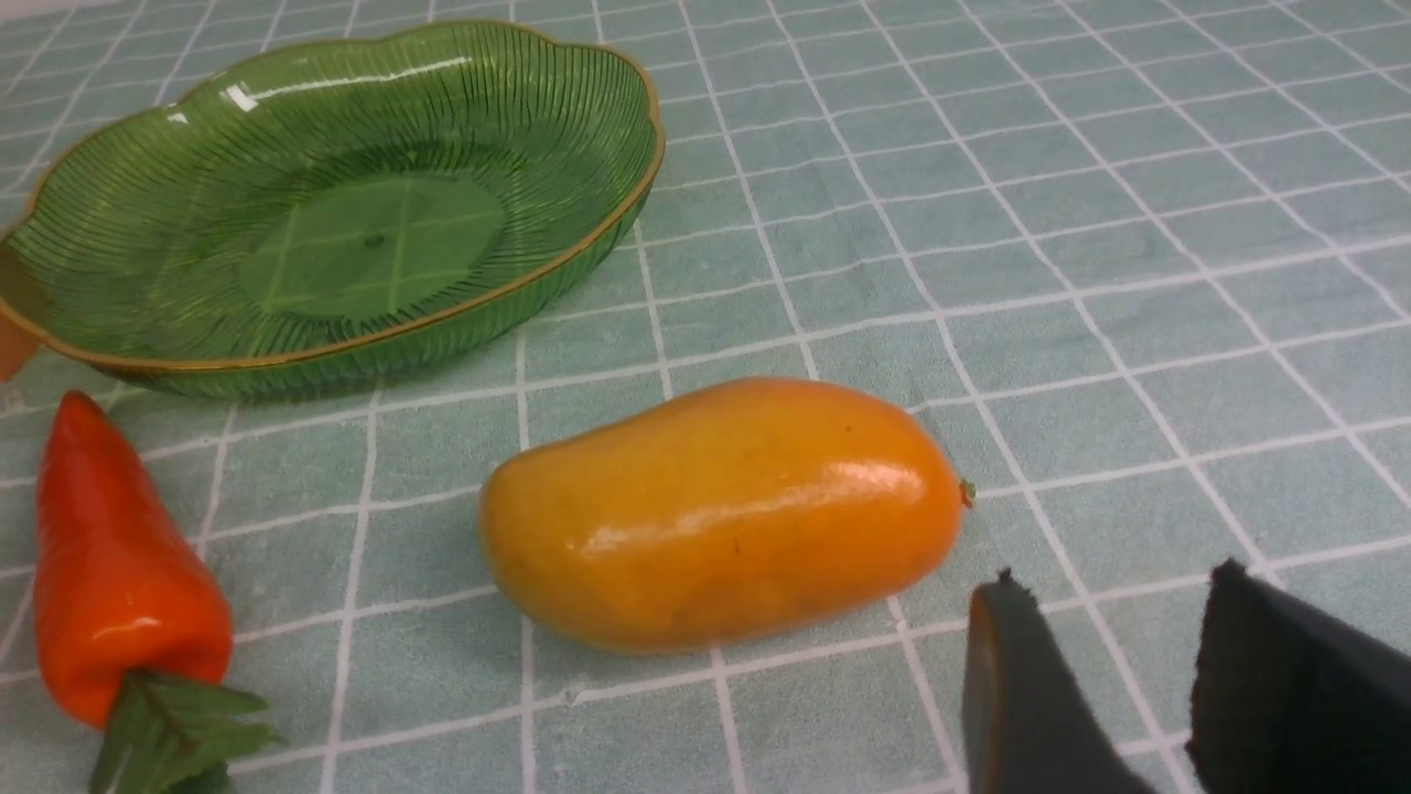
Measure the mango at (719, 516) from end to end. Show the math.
Actual size ≈ 11.2 cm
Edge pixels: (496, 582), (941, 451)
Size in the image = √((941 - 496)² + (582 - 451)²) = 464 px
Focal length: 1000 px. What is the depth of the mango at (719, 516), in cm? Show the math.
Distance = focal length · actual size / size in the image = 1000 · 11.2 / 464 = 24.1 cm
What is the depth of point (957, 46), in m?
0.500
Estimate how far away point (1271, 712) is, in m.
0.098
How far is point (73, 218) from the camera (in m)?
0.389
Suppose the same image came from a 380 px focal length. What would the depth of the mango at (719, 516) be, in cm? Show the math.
Distance = focal length · actual size / size in the image = 380 · 11.2 / 464 = 9.2 cm
